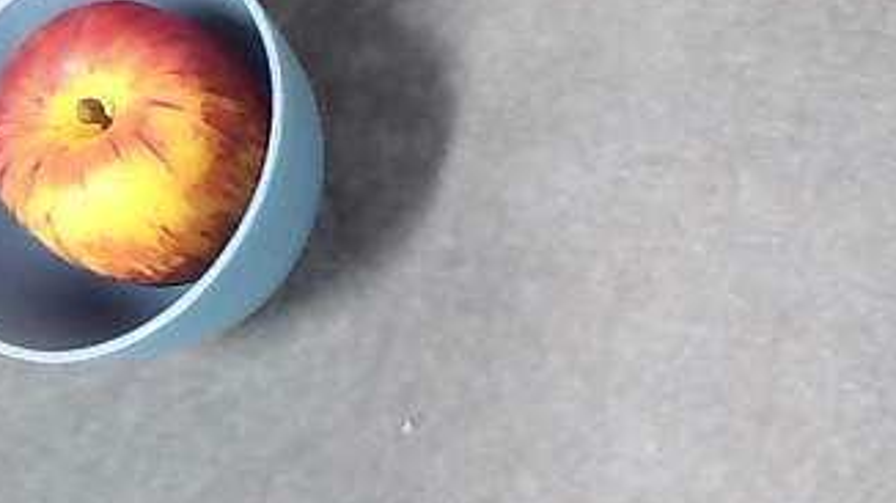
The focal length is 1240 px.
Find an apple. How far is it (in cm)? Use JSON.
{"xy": [122, 119], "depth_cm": 32.4}
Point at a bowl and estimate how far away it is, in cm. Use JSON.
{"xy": [26, 303], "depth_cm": 35.1}
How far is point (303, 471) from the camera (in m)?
0.359
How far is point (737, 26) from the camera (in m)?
0.341
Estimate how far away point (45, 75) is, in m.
0.333
